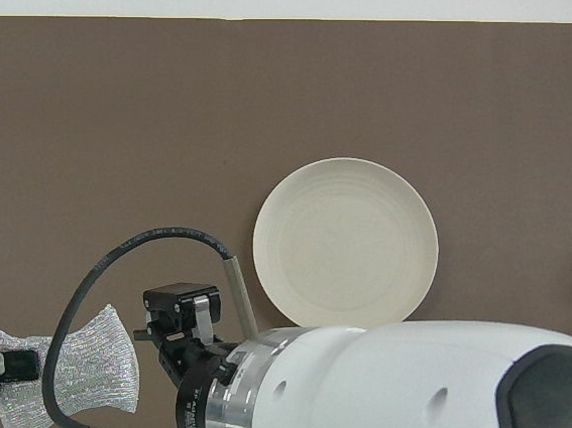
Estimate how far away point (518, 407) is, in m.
0.20
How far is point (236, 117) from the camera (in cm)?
88.6
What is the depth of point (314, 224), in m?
0.86
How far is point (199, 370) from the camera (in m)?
0.38
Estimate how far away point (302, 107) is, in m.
0.89
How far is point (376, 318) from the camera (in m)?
0.85
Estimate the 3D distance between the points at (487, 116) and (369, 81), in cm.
15.5
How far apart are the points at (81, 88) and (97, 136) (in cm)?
6.6
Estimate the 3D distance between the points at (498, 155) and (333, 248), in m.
0.24
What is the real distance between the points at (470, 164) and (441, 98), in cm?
9.3
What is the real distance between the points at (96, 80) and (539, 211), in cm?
58.0
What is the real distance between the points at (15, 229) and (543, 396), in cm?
77.3
